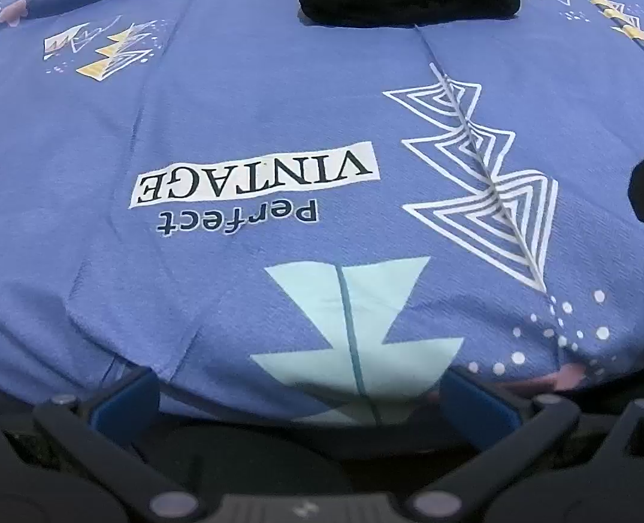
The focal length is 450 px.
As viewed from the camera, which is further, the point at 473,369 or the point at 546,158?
the point at 546,158

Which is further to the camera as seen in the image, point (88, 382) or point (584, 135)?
point (584, 135)

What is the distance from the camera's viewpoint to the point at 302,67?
35.0cm

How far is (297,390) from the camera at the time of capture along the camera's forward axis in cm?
21.0

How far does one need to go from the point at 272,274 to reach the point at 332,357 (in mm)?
55

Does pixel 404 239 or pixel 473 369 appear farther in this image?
pixel 404 239

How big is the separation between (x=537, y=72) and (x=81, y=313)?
0.383m

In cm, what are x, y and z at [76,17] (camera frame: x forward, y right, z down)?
(51.6, -36.2, -36.8)

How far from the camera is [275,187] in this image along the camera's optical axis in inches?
10.70

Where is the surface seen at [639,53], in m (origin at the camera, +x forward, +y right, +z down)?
(0.333, 0.328, -0.213)

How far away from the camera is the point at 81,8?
1.757ft

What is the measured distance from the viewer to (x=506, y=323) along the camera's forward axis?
202 mm

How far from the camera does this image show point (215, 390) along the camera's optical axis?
21.6 centimetres

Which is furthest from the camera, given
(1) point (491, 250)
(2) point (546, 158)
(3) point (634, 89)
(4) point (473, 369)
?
(3) point (634, 89)

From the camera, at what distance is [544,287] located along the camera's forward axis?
20.4 cm

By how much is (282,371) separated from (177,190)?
144mm

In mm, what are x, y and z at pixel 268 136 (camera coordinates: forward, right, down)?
(302, -37, -88)

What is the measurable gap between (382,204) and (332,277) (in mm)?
57

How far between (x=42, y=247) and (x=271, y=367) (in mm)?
183

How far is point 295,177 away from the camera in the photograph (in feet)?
0.907

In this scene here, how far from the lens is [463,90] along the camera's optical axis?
309mm

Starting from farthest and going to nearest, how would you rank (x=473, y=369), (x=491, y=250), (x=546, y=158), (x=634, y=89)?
1. (x=634, y=89)
2. (x=546, y=158)
3. (x=491, y=250)
4. (x=473, y=369)

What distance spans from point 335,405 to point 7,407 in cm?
21.8
